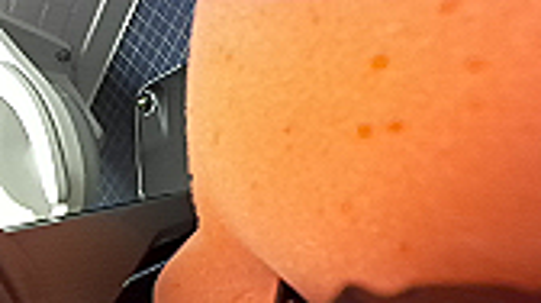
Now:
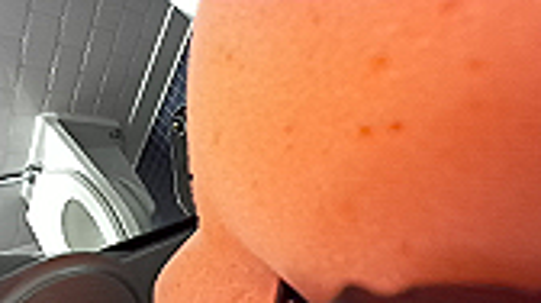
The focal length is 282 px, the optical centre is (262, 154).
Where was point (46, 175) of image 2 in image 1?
out of view
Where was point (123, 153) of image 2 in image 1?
[74, 84]
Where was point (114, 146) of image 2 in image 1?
[62, 73]
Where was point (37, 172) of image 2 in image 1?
out of view
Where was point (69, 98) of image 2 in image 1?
out of view
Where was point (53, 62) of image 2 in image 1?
out of view
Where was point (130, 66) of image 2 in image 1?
out of view
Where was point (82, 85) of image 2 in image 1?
out of view
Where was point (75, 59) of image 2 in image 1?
out of view
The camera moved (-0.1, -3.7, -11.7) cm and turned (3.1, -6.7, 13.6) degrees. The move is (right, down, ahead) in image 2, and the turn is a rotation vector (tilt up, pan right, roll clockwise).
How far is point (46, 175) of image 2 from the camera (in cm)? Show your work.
Match in image 1: out of view, so can't triangulate
Estimated depth ≈ 97.4 cm
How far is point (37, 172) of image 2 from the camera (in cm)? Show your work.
Match in image 1: out of view, so can't triangulate
Estimated depth ≈ 101.3 cm
